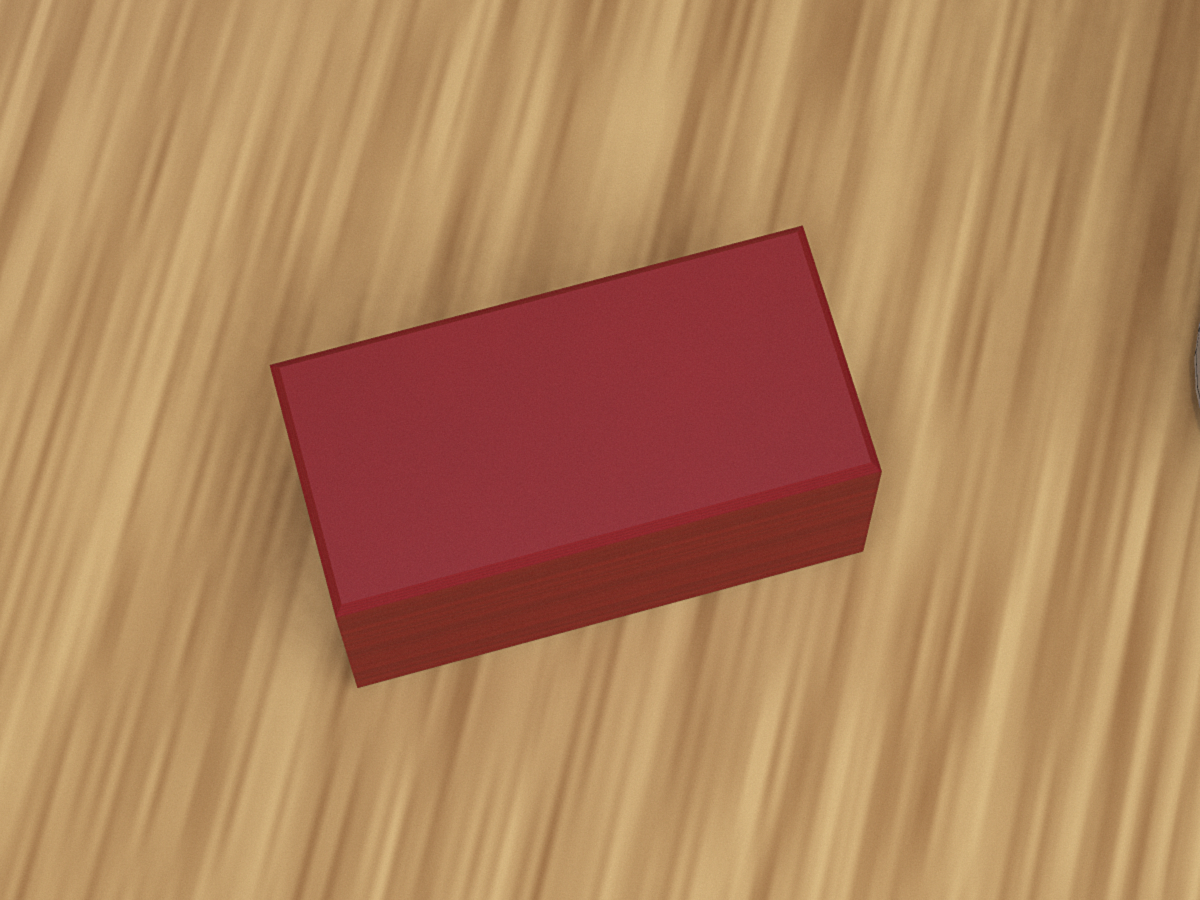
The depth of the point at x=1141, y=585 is 49.7 cm.
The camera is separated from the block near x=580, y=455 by 46.1 cm.
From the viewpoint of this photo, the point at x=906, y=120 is 52.2 cm away.
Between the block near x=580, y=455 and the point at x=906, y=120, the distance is 9.6 cm.
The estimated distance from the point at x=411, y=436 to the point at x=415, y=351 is 1.3 cm.
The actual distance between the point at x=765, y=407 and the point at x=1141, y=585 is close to 7.3 cm.
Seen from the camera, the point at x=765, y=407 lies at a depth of 46.3 cm.
